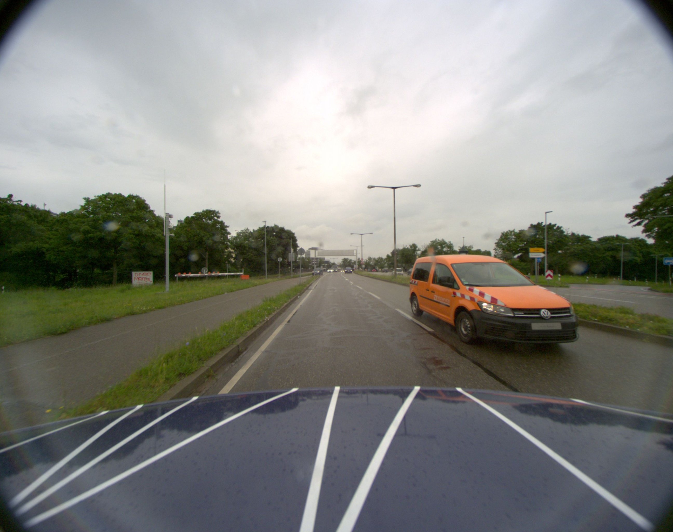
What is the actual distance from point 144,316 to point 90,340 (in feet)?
8.39

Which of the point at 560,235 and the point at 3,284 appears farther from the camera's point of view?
the point at 560,235

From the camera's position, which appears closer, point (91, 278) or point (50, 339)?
point (50, 339)

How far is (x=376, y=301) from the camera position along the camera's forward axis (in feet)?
37.3

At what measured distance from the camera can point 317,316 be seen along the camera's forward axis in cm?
818

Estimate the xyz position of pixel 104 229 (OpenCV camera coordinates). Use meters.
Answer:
(-27.77, -4.67, 28.09)

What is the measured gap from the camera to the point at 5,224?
88.9 feet

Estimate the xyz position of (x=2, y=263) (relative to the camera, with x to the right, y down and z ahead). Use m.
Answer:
(-41.36, -0.67, 29.19)

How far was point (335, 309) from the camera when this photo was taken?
930 centimetres

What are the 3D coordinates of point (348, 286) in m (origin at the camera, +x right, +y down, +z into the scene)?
(0.92, 1.59, 20.99)

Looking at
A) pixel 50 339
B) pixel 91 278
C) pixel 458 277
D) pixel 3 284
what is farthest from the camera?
pixel 91 278

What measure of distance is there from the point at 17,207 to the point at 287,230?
40.6 meters

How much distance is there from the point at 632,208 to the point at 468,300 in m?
38.4

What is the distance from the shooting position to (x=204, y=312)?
332 inches

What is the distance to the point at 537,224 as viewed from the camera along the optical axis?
200 feet

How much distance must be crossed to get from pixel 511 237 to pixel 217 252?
67.1 metres

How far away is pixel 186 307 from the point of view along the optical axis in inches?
373

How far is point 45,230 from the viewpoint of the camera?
30457 millimetres

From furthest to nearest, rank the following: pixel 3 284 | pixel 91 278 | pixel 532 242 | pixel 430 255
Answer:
pixel 430 255 → pixel 532 242 → pixel 91 278 → pixel 3 284

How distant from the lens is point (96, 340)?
5192 millimetres

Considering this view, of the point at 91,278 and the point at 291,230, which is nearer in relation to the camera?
the point at 91,278

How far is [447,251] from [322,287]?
5985 centimetres

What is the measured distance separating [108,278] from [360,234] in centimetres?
4916
